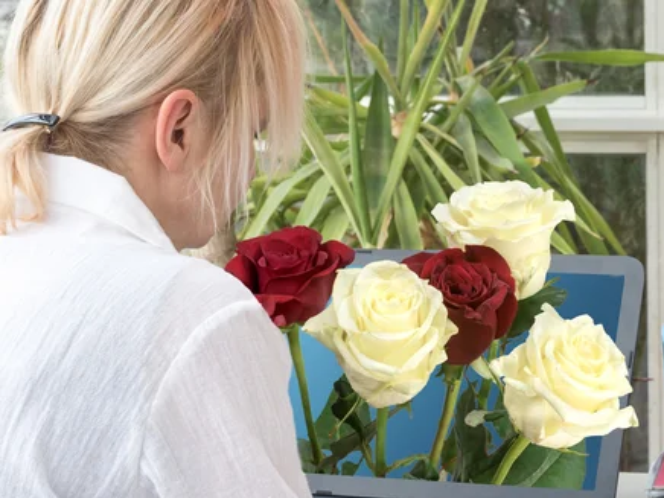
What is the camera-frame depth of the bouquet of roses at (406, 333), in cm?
228.0
